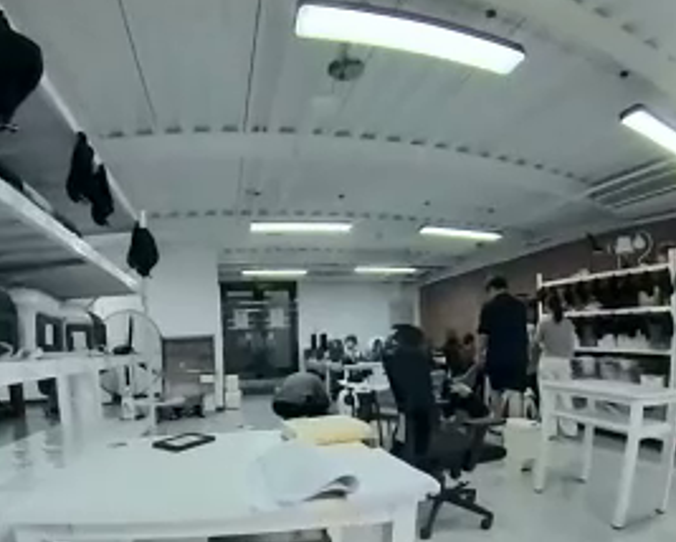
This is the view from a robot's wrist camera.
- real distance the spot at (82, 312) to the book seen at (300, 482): 1.39 meters.
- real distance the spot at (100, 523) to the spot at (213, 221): 4.78 meters.
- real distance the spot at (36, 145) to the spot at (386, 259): 4.49 meters.
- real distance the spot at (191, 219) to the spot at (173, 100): 2.37 meters.
